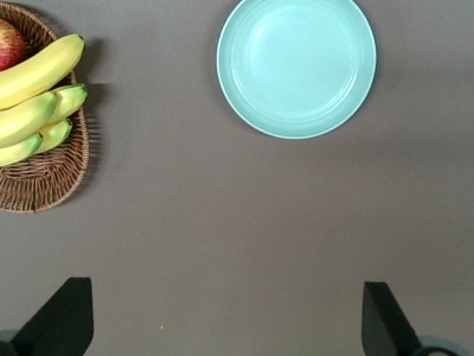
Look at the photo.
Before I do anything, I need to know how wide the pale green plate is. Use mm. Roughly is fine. 200
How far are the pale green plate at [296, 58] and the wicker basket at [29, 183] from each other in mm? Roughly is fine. 406
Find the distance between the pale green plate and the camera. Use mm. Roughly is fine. 592
